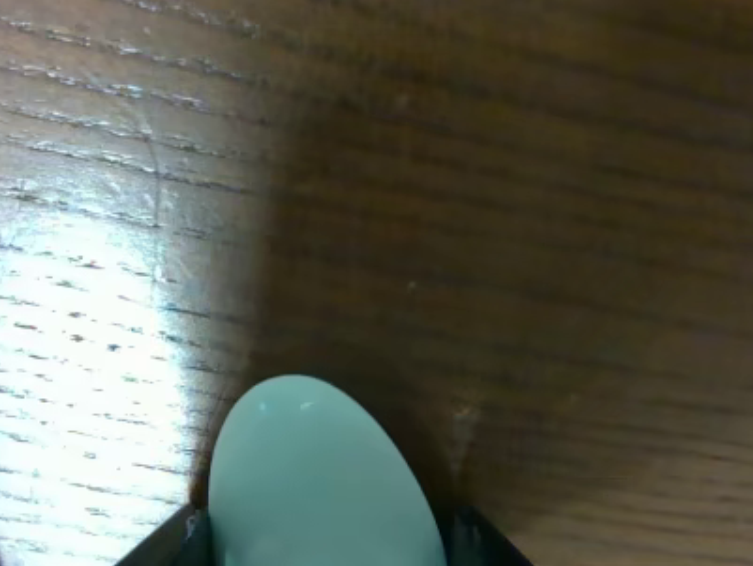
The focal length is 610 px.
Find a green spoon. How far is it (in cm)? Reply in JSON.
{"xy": [327, 546], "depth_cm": 8.5}
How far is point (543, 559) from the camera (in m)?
0.098
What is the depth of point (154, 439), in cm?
8.9
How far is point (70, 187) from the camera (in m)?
0.074
